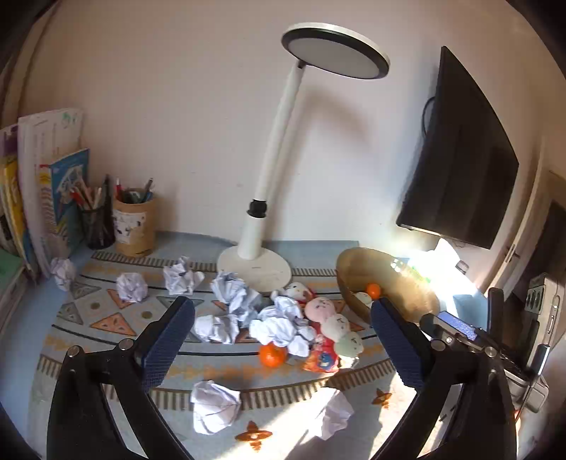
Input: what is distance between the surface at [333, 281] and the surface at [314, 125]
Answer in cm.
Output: My estimate is 36.6 cm.
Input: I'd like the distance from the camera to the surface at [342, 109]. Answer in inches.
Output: Maybe 16.9 in.
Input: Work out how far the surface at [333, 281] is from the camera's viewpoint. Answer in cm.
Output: Its depth is about 50.4 cm.
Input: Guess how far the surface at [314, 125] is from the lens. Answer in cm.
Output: Roughly 43.7 cm from the viewpoint.
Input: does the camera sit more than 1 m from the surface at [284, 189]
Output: no
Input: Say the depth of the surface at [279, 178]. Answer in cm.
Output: Maybe 48.3 cm.
